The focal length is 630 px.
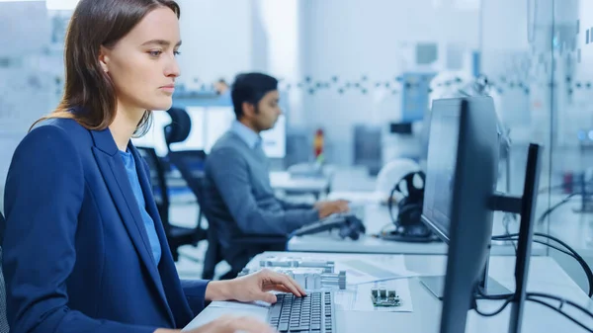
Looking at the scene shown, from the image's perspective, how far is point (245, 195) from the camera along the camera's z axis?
8.93 ft

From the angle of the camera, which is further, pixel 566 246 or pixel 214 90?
pixel 214 90

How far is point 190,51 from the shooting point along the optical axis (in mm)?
5094

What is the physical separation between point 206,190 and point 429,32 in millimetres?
3833

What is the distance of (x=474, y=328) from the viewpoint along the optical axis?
117 centimetres

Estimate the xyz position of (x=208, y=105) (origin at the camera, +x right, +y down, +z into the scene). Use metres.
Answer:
(-0.65, -0.45, 4.65)

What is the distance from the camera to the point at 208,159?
2836 mm

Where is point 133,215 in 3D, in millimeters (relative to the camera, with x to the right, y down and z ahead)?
(-306, 93, 1190)

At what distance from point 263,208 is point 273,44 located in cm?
342

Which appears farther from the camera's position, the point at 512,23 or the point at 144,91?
the point at 512,23

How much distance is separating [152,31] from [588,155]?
1.36 metres

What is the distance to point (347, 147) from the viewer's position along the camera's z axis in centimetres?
592

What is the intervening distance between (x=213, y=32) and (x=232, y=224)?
296cm

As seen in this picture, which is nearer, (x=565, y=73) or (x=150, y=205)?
(x=150, y=205)

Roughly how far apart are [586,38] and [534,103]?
1071 millimetres

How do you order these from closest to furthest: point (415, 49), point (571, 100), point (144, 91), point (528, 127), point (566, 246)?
point (144, 91), point (566, 246), point (571, 100), point (528, 127), point (415, 49)

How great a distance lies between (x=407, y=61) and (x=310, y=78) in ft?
2.25

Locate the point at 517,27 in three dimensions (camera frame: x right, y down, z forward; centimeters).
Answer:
(97, -61, 278)

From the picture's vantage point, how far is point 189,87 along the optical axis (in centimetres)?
462

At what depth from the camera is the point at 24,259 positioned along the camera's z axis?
1.00 meters

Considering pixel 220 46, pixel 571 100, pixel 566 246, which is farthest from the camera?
pixel 220 46

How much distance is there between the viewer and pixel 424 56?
14.1ft

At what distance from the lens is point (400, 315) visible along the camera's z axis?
1270 mm
